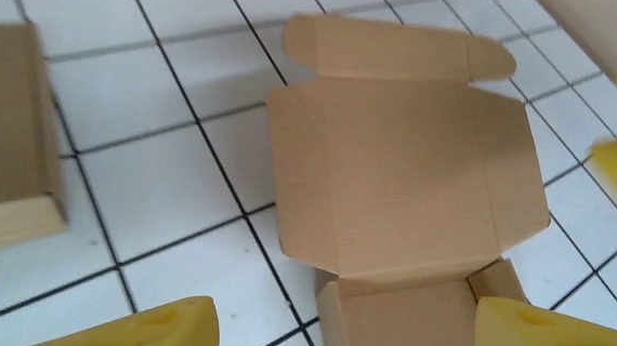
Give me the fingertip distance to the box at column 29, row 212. 268 mm.
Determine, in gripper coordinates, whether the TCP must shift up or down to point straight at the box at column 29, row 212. Down.
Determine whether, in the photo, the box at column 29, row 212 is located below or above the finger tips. Above.
